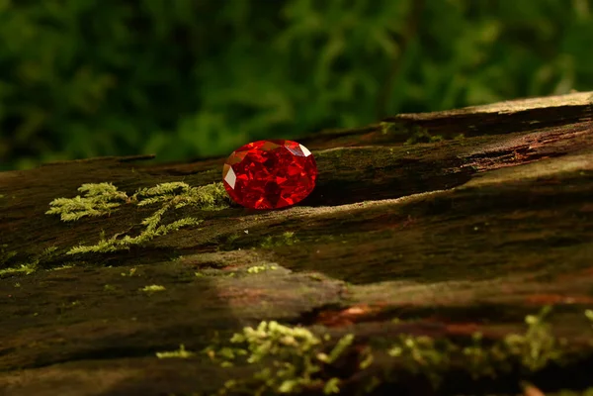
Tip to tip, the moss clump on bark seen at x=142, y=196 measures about 1.0 inches.
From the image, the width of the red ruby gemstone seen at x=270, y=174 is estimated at 0.5 inches.
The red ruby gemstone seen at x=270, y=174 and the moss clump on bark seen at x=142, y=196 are 0.8 inches apart.
